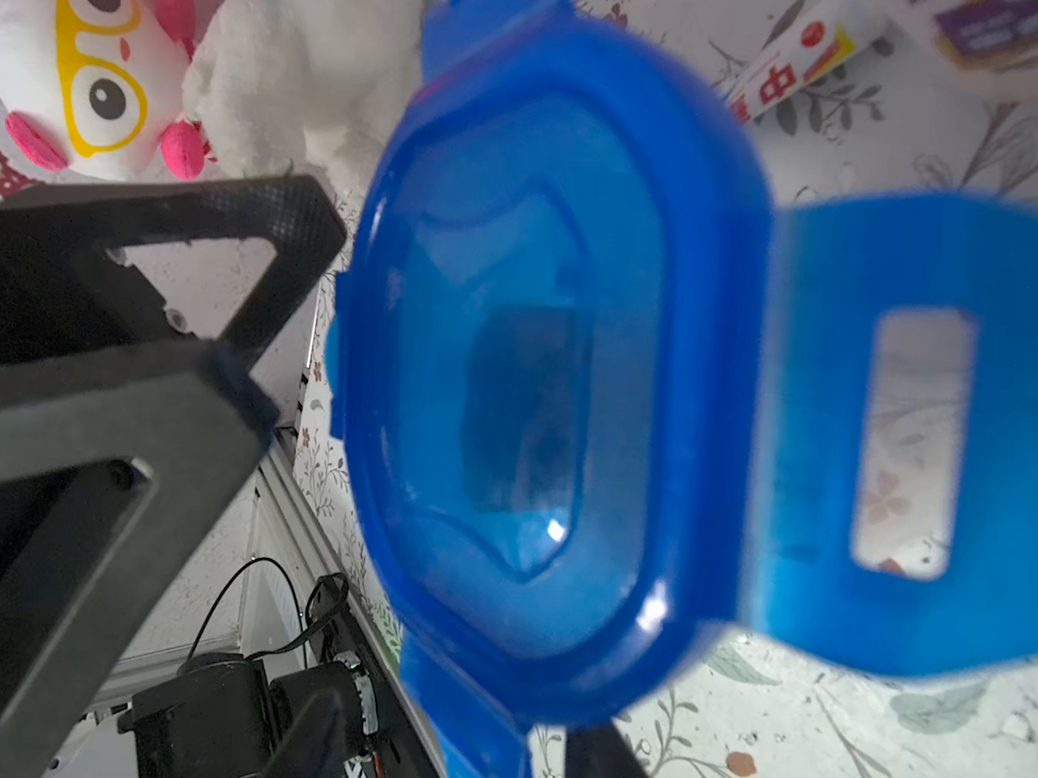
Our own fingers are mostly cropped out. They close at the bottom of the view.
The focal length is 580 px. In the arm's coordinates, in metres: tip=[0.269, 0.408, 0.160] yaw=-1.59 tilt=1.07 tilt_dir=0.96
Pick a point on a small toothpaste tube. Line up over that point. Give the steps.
Small toothpaste tube: at (841, 23)
Going straight down, the gripper lands at: (457, 730)
Error right in the picture: about 0.010 m
Error up in the picture: about 0.153 m
Picture right, in the arm's axes = (cos(yaw), sin(yaw)) = (cos(-1.59), sin(-1.59)) = (-0.019, -1.000)
Picture up, in the arm's axes = (-sin(yaw), cos(yaw)) = (1.000, -0.019)
Move = error right * picture right + error up * picture up = 0.010 * (-0.019, -1.000) + 0.153 * (1.000, -0.019) = (0.153, -0.013) m
Goal = tip + move = (0.269, 0.408) + (0.153, -0.013) = (0.422, 0.395) m
Distance to move = sqrt(0.153^2 + (-0.013)^2) = 0.154 m
Already lined up (within 0.02 m)? 0.154 >= 0.02, so no
